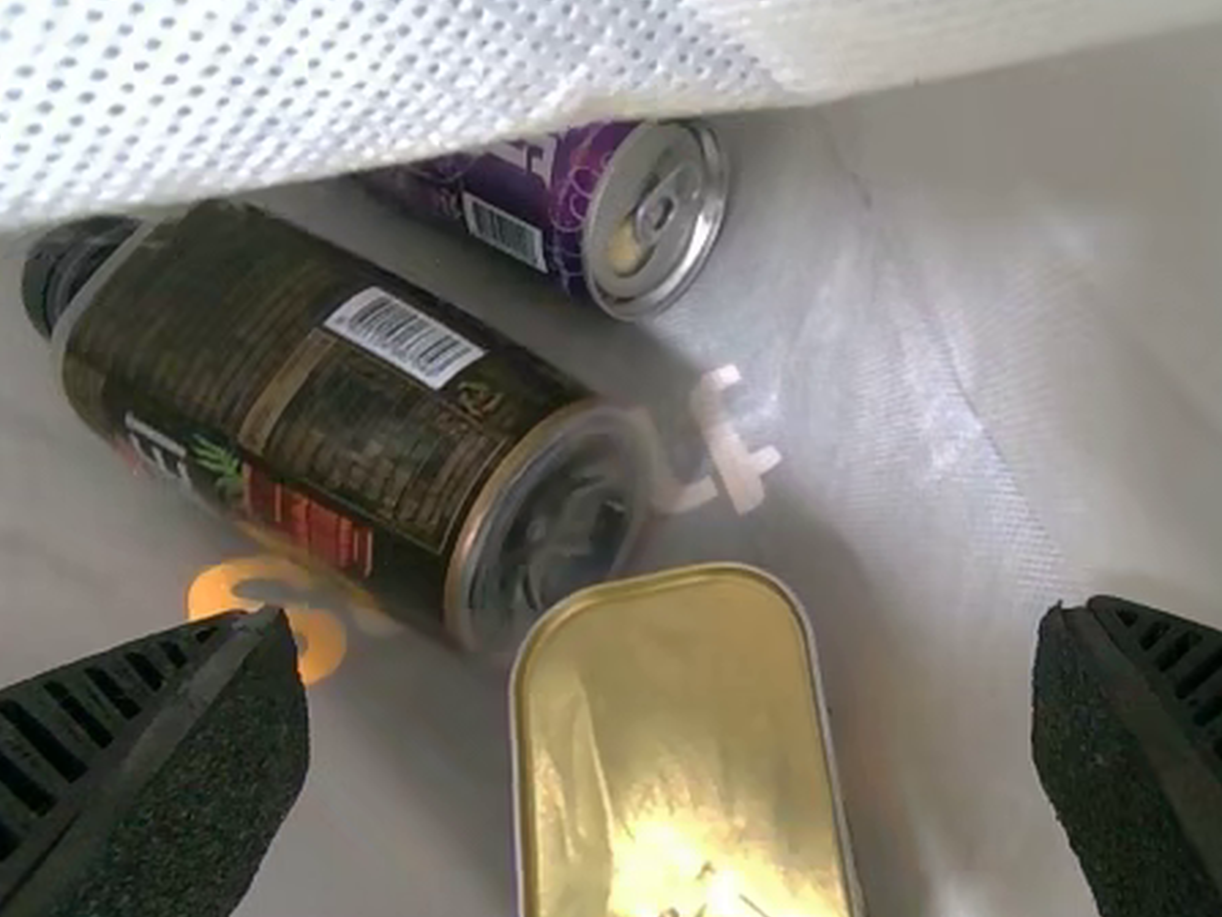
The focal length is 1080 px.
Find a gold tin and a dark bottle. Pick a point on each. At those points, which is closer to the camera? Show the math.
Gold tin: at (691, 839), depth ≈ 18.1 cm
Dark bottle: at (320, 399), depth ≈ 21.8 cm
Depths: 18.1 < 21.8
Closer to the camera: gold tin
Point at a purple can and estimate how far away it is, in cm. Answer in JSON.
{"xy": [612, 197], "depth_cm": 25.7}
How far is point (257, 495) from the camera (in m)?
0.221
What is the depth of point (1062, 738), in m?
0.108
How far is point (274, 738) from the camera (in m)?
0.108
